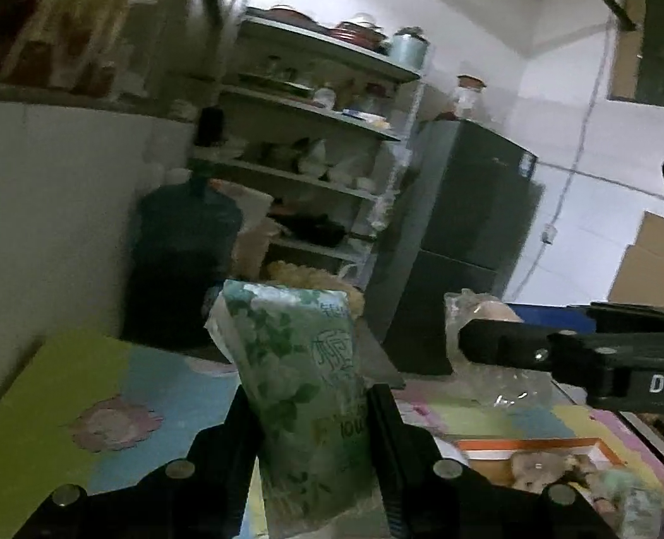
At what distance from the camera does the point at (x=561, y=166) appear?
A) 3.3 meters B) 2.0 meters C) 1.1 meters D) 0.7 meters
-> B) 2.0 meters
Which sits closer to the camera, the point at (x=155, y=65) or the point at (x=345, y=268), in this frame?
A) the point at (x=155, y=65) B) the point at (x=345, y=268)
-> A) the point at (x=155, y=65)
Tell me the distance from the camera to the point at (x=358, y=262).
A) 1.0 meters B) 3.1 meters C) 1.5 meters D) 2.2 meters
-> D) 2.2 meters
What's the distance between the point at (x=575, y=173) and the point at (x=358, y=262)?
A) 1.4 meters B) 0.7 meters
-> A) 1.4 meters
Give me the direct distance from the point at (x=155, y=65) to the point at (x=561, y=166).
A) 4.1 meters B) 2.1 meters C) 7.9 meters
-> B) 2.1 meters
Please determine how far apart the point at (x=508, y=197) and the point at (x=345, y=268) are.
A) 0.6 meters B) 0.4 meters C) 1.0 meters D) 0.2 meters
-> C) 1.0 meters
